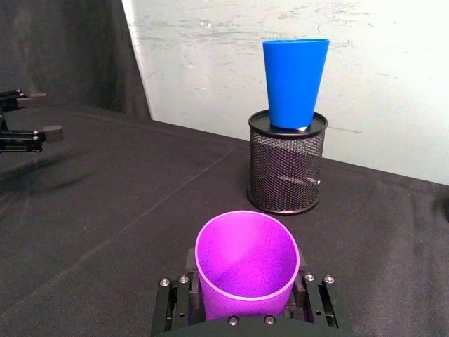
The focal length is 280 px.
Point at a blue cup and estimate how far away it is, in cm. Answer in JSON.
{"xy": [293, 61], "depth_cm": 25.0}
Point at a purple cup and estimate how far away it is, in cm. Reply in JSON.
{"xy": [247, 253], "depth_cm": 16.7}
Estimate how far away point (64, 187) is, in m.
0.39
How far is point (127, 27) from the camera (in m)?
0.91
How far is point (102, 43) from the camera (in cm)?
84.7
